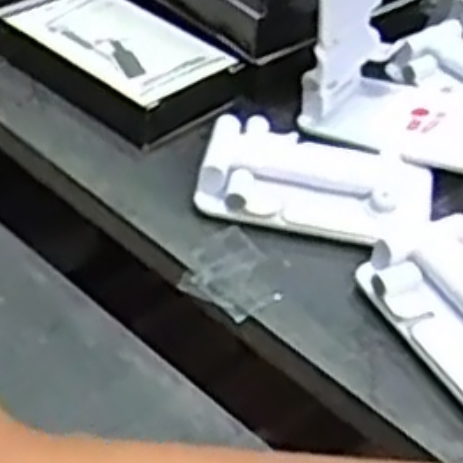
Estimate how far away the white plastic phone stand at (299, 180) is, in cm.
52.2
